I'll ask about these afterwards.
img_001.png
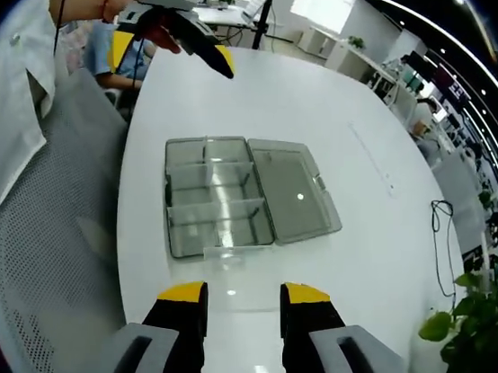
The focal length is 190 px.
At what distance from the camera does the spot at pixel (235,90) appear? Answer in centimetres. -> 43.8 centimeters or so.
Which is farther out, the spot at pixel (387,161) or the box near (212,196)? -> Probably the spot at pixel (387,161).
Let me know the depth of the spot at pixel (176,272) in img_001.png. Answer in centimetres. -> 20.2 centimeters or so.
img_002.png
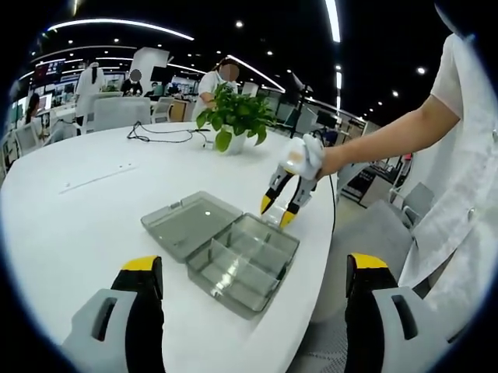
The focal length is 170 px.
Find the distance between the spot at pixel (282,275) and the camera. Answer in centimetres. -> It's about 21.3 centimeters away.
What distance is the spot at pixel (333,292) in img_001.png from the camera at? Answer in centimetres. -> Estimated at 23.2 centimeters.
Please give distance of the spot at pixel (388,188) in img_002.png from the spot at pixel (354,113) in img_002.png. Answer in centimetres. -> 406.9 centimeters or so.
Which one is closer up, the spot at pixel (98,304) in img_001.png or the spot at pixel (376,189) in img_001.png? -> I'd say the spot at pixel (98,304) in img_001.png.
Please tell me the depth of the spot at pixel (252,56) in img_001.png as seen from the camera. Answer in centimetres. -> 62.3 centimeters, roughly.
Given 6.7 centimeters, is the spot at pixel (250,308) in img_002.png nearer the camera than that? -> No
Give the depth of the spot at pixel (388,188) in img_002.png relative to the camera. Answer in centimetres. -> 215.3 centimeters from the camera.
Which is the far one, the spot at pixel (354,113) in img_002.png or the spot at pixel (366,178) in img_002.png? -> It would be the spot at pixel (354,113) in img_002.png.
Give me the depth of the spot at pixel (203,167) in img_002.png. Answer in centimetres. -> Approximately 54.5 centimeters.
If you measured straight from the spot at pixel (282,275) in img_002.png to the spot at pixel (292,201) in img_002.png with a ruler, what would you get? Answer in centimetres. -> Estimated: 16.3 centimeters.
